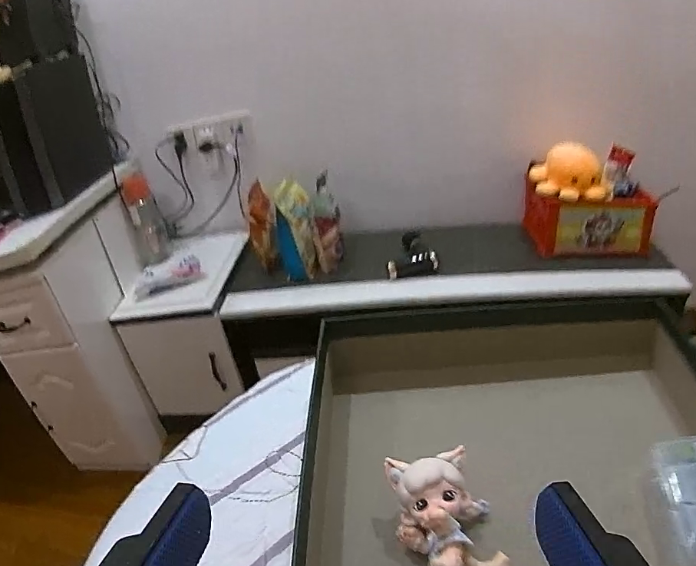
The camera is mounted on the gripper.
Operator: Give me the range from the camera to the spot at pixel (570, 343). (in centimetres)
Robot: 34.7 centimetres
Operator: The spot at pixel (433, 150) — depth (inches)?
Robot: 48.9 inches
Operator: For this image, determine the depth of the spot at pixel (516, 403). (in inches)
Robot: 13.0 inches
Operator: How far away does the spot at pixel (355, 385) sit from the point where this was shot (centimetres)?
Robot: 36.5 centimetres
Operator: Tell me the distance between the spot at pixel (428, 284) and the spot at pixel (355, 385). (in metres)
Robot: 0.731 metres
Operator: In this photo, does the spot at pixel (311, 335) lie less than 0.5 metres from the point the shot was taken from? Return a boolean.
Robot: false
